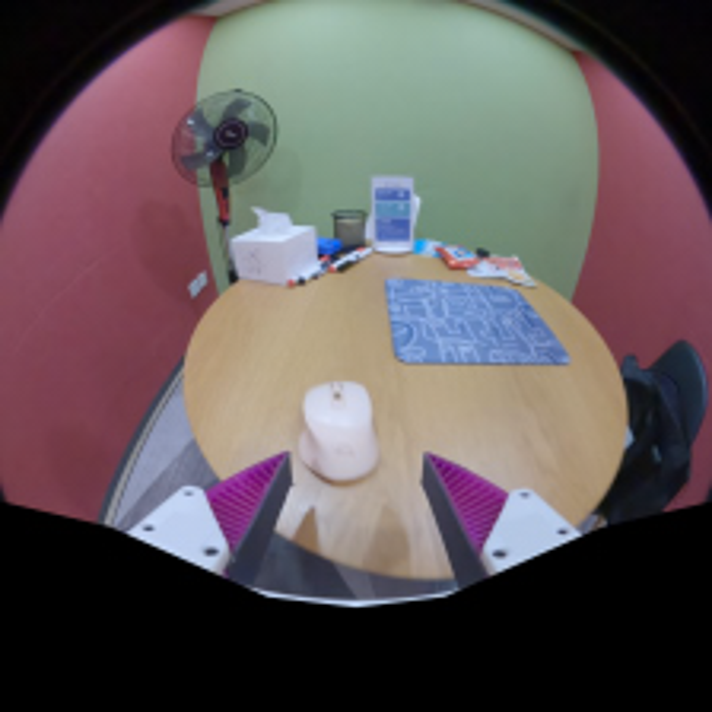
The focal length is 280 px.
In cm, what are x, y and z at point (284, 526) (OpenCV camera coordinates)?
(-6.0, 14.2, 19.3)

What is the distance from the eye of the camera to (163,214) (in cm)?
100.0

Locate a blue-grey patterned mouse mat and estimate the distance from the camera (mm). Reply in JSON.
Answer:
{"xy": [478, 322], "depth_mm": 424}

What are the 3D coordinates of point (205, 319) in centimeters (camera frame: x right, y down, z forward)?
(-26.9, -6.3, 43.9)

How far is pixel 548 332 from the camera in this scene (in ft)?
1.344

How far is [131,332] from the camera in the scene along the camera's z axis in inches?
37.69

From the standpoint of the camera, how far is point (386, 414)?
11.40 inches

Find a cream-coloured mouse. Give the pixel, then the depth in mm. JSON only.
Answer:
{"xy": [338, 440], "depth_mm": 224}

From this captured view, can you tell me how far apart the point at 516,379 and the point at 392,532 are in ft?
0.833

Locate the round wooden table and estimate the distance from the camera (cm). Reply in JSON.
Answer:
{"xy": [255, 367], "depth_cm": 34.6}

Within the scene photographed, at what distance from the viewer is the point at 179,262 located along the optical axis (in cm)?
123.7

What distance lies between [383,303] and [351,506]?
13.47 inches

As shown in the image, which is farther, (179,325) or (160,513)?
(179,325)

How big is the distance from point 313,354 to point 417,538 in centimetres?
25.8

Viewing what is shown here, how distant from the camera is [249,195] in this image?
126.1cm

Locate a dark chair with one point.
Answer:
(662,430)

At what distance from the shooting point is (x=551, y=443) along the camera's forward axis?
0.809ft

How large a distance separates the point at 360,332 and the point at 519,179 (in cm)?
140.3

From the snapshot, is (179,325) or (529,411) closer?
(529,411)

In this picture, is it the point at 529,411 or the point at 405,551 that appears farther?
the point at 529,411

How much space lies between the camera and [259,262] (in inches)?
20.17

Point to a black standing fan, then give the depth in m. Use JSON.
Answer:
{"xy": [224, 144], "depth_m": 0.681}

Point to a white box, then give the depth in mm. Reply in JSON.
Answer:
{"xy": [271, 246], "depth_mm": 476}
